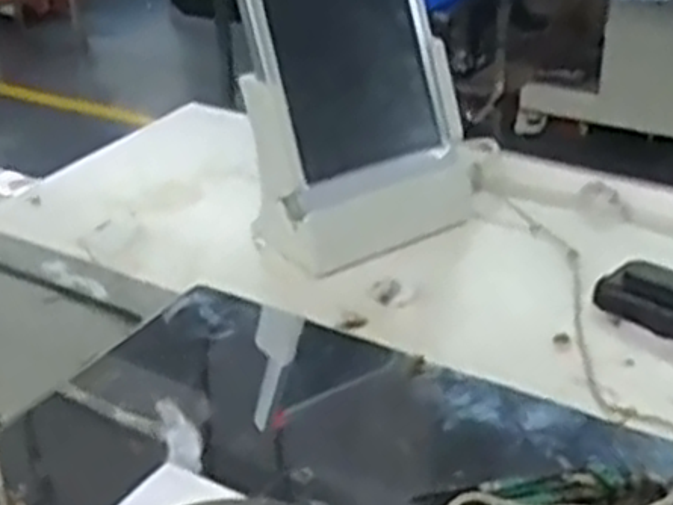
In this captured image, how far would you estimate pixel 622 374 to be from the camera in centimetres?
65.8

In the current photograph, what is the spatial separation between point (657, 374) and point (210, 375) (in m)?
0.274

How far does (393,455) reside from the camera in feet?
1.833

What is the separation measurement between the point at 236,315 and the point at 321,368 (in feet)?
0.260

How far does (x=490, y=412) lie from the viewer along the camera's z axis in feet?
1.929

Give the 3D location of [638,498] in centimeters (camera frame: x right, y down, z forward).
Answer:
(15.2, 12.3, 53.4)

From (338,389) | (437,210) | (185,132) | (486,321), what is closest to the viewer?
(338,389)

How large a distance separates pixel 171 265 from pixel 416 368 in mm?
220

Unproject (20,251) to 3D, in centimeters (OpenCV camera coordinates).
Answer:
(-23.1, -0.1, 76.3)

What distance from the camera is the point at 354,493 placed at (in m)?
0.533

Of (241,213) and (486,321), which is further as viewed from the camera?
(241,213)

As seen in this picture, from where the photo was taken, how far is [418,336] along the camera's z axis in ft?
2.232

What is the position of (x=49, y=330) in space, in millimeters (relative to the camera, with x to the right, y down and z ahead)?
(-185, 50, 672)

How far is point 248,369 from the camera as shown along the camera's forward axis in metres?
0.630

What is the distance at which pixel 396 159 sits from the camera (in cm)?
77.9

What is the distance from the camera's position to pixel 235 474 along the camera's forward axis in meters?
0.549

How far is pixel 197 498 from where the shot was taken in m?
0.534

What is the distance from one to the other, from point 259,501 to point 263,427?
57 millimetres

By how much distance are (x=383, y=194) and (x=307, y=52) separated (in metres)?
0.119

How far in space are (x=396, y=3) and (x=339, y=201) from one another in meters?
0.162

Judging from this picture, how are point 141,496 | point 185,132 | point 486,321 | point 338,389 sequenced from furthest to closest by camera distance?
point 185,132
point 486,321
point 338,389
point 141,496

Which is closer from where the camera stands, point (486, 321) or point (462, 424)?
point (462, 424)
